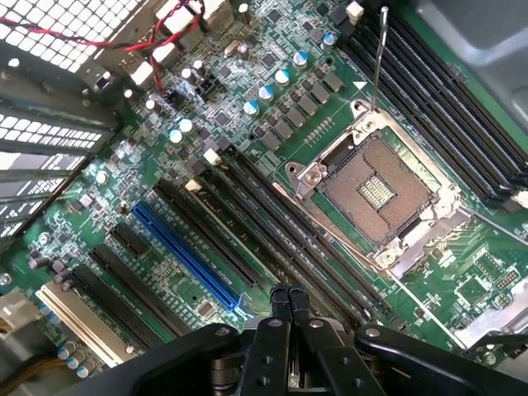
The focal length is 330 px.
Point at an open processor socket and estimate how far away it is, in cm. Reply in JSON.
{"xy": [380, 190], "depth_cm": 20.6}
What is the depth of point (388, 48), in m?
0.195
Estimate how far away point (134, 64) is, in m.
0.189
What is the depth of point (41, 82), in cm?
15.0
